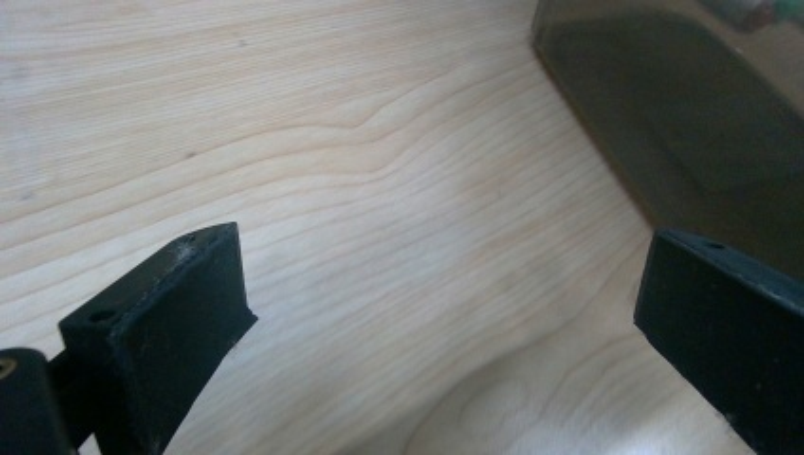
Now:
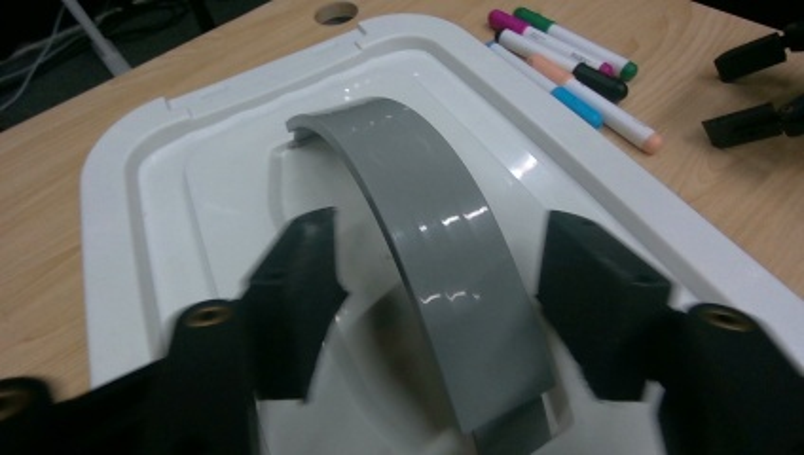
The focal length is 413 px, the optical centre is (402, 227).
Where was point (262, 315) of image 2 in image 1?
on the gripper
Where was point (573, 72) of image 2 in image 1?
out of view
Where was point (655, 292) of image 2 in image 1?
on the gripper
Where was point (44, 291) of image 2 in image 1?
out of view
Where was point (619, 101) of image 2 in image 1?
out of view
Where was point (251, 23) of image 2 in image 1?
out of view
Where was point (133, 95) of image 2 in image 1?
out of view
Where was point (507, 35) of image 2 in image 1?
out of view
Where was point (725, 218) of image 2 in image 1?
out of view
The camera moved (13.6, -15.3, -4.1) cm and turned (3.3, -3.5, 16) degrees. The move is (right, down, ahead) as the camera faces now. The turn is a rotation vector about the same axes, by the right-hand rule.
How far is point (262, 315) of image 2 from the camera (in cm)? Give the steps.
Same point in image 1: it moves with the camera, so can't triangulate
Estimated depth ≈ 7.3 cm
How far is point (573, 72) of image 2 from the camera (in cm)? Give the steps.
Same point in image 1: out of view, so can't triangulate
Estimated depth ≈ 34.1 cm
